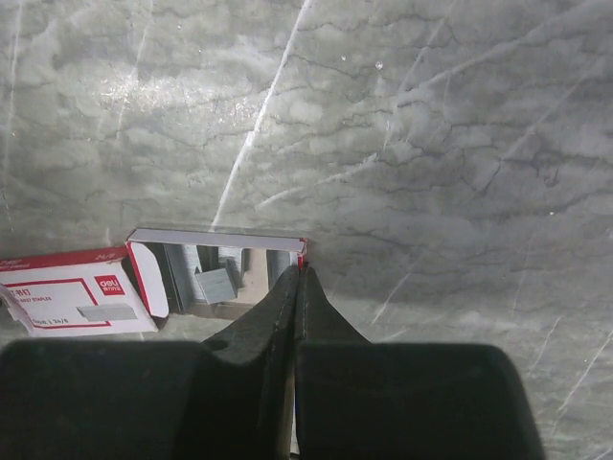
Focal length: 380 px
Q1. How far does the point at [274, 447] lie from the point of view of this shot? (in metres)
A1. 0.074 m

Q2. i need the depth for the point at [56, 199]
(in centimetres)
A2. 14.5 cm

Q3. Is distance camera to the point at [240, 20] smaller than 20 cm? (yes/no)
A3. yes

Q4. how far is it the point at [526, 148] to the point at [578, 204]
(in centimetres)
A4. 2.9 cm

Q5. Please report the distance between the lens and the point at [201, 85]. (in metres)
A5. 0.116 m

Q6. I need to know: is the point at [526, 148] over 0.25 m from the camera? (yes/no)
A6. no

